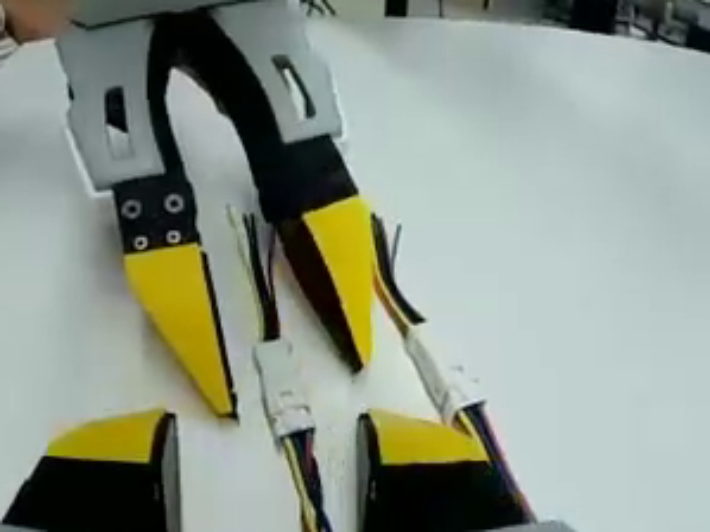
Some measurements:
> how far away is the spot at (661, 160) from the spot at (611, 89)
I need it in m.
0.153 m
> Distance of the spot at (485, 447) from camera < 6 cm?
Nope
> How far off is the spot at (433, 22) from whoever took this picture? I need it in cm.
53.5 cm
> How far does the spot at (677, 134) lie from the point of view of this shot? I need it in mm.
355 mm
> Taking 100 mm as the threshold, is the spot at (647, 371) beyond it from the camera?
Yep
